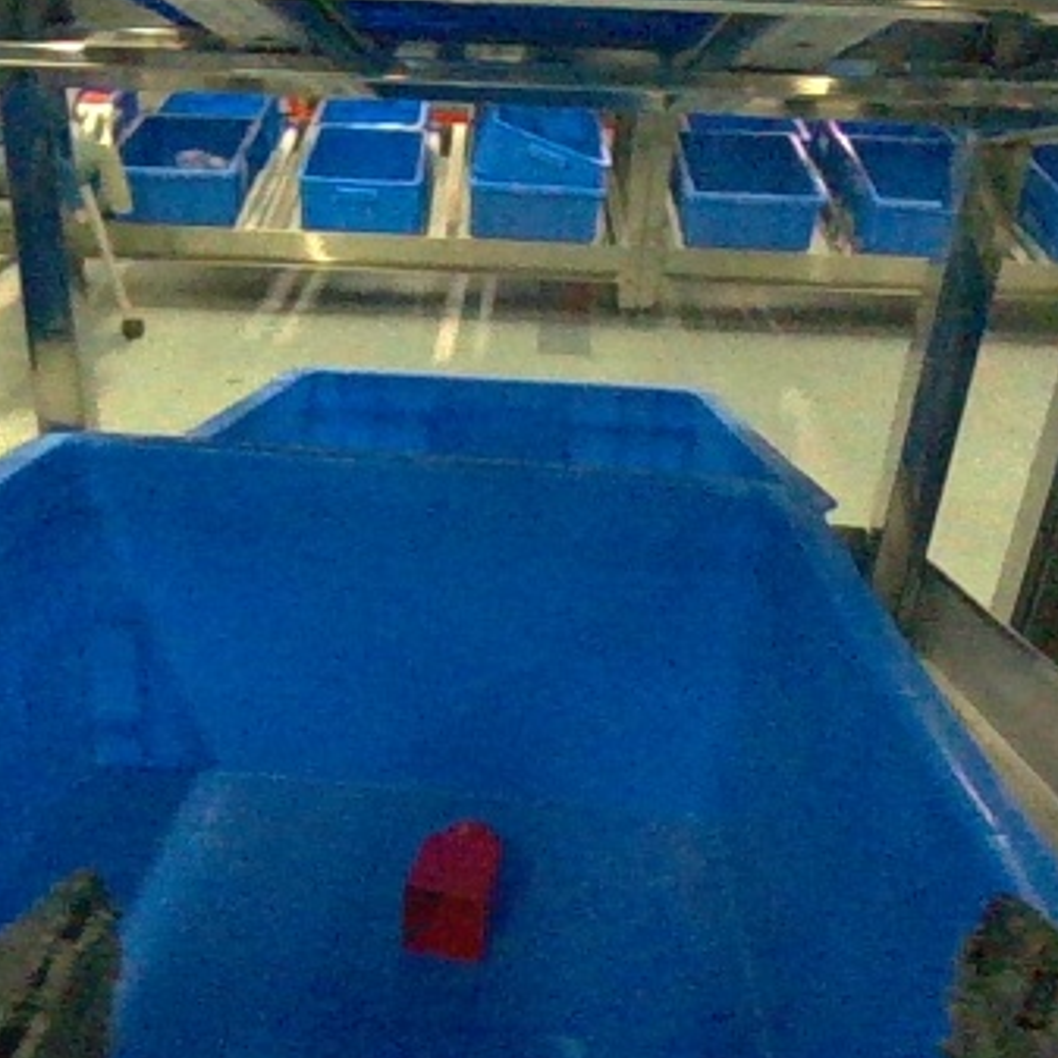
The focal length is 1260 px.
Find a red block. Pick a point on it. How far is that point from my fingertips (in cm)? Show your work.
Where the fingertips would meet: at (530, 923), depth ≈ 10.1 cm
Red block: at (450, 890), depth ≈ 48.7 cm
Forward = object depth - fingertip depth = 48.7 - 10.1 = 38.6 cm
Right of the fingertips ≈ 0.3 cm
Down from the fingertips ≈ 7.4 cm
Straight-line distance = √(forward² + right² + down²) = √(38.6² + 0.3² + 7.4²) = 39.3 cm
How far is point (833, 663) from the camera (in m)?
0.409
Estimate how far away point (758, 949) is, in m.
0.482
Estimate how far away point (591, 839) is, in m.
0.567
